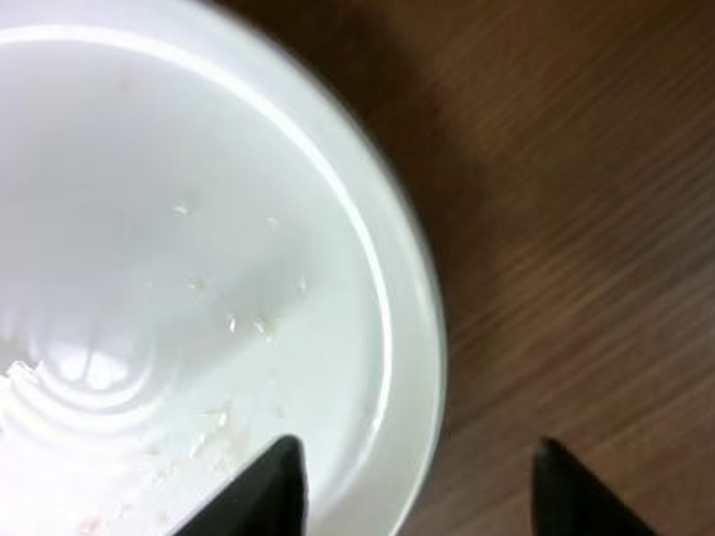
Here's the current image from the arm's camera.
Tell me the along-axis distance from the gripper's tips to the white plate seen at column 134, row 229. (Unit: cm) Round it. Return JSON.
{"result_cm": 6}

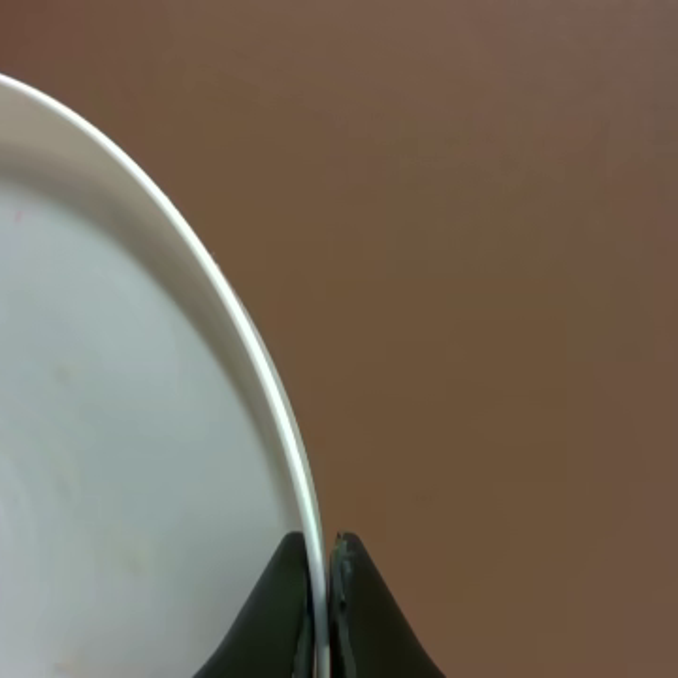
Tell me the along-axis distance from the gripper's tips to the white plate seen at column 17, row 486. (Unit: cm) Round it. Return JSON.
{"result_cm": 4}

